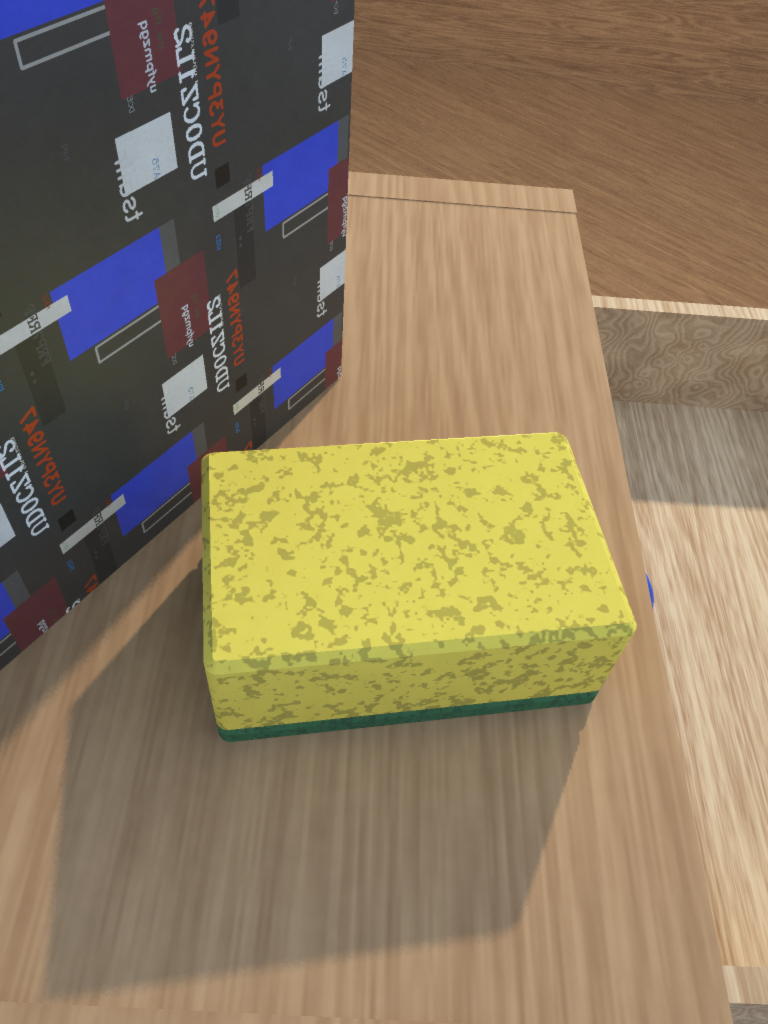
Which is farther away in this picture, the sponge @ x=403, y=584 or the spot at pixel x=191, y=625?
the spot at pixel x=191, y=625
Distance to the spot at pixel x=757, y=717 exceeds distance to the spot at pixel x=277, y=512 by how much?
11.3 cm
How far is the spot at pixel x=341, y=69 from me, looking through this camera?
19.7 cm
